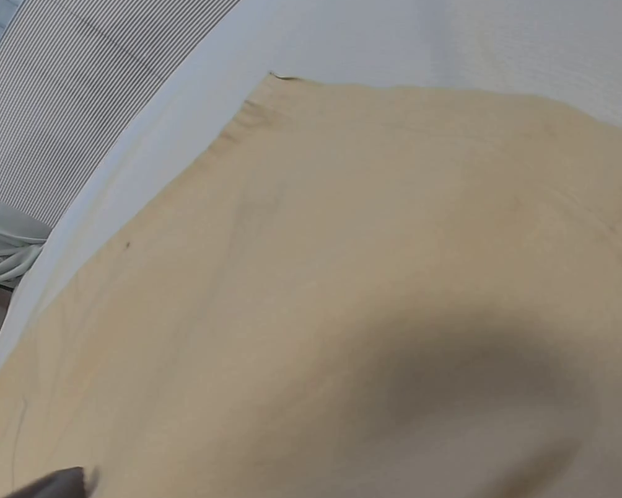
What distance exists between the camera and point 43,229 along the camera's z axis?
91.6cm

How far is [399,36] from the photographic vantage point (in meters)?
0.143

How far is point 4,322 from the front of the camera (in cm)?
71.5

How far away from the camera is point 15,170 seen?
2.836 feet

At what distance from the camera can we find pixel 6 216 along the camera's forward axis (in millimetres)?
802
